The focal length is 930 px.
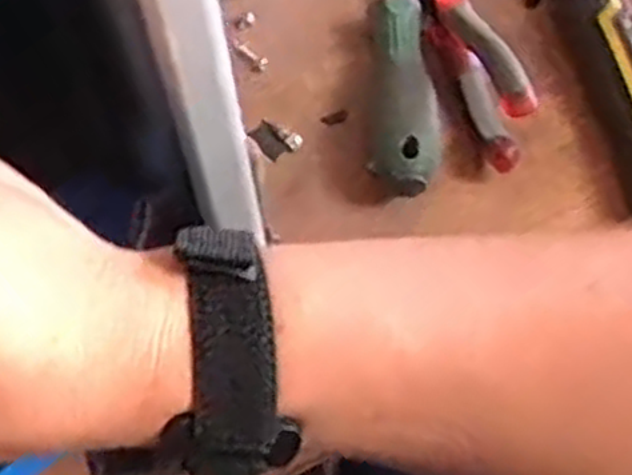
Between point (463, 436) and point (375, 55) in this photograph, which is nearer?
point (463, 436)

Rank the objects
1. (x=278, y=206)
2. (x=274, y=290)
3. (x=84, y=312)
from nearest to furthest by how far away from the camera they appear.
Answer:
1. (x=84, y=312)
2. (x=274, y=290)
3. (x=278, y=206)

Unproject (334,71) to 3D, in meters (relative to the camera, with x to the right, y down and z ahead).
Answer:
(0.010, -0.087, 0.485)

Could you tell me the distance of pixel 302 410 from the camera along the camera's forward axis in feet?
0.801

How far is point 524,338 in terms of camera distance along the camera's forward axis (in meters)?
0.254

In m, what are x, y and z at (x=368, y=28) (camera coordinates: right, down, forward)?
(0.028, -0.111, 0.491)

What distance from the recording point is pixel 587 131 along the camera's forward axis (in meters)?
0.463

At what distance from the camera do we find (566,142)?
465mm

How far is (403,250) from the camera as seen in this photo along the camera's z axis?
26.9cm

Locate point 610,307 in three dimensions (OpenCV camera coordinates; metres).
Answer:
(0.079, 0.019, 0.261)

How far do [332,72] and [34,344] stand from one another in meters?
0.299

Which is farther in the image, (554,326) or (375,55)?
(375,55)

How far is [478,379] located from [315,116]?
251 mm

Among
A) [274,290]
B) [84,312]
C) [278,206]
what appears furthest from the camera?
[278,206]

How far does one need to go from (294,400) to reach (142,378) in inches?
1.59

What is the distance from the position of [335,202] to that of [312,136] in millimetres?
38

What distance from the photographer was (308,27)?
497 millimetres

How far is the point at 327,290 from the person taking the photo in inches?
9.92

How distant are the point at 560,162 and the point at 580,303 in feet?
0.706

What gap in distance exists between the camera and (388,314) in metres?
0.250

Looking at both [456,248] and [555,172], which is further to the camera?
[555,172]

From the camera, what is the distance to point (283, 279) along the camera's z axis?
25.4 cm
